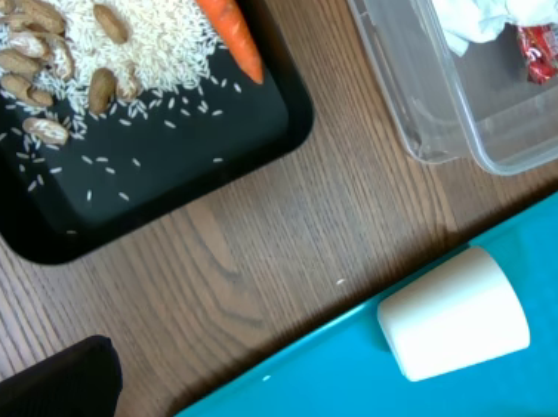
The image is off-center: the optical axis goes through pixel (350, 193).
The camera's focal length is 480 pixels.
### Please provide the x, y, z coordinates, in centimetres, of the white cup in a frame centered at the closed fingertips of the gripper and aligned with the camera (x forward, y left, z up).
(22.4, -6.9, -4.9)

